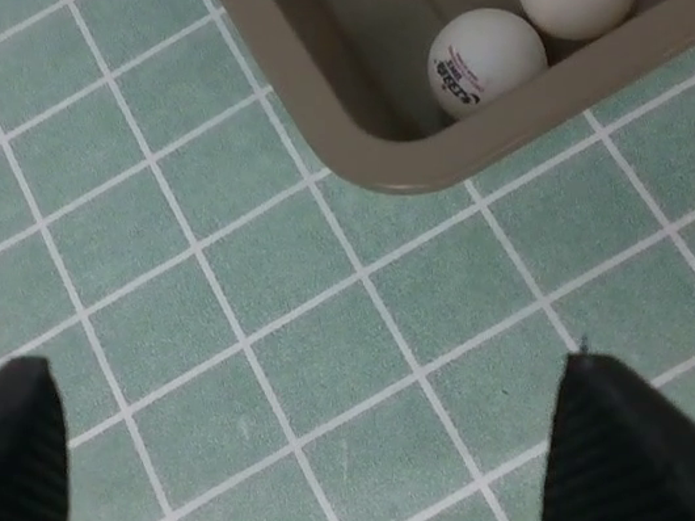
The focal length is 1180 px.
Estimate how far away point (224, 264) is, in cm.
42.3
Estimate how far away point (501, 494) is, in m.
0.38
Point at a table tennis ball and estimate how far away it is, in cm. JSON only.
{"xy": [485, 49], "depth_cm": 40.0}
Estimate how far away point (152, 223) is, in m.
0.43
